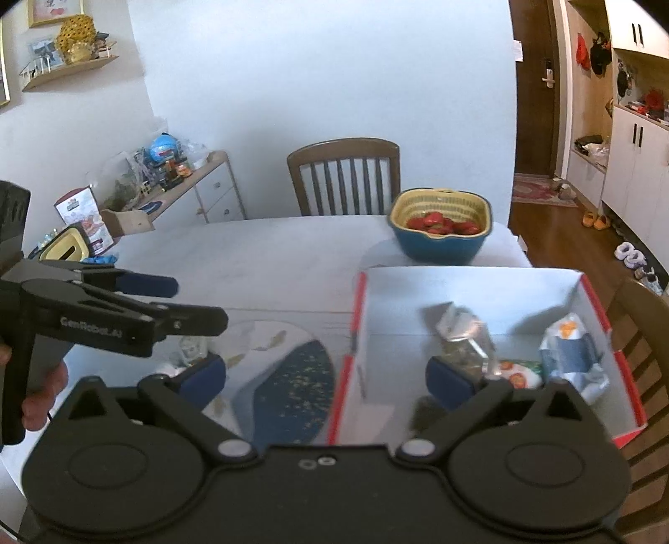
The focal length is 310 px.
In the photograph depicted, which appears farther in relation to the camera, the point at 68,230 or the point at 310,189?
the point at 310,189

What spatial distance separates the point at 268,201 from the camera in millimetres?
1455

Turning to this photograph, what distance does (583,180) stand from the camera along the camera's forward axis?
1.90 meters

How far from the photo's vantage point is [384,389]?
13.73 inches

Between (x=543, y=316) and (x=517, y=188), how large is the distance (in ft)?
8.28

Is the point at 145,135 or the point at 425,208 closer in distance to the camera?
the point at 425,208

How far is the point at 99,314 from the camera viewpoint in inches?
4.90

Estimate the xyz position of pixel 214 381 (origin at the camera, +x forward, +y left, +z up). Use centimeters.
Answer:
(10.9, 4.3, -3.6)

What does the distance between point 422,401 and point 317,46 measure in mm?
1243

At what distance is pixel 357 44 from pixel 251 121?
22.04 inches

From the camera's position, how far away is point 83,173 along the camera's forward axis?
0.87 metres

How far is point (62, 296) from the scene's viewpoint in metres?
0.12

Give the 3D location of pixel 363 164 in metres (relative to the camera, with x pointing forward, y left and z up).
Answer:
(1.207, -0.148, 0.500)

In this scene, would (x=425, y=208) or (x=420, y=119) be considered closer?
(x=425, y=208)

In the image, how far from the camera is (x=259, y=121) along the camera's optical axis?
47.09 inches

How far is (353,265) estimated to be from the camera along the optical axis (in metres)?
0.55

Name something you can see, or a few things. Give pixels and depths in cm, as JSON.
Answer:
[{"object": "table", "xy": [268, 260], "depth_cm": 60.6}, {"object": "wooden chair", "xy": [346, 149], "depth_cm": 115.3}, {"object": "red box", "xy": [481, 301], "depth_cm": 34.7}]

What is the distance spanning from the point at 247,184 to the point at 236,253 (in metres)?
0.89
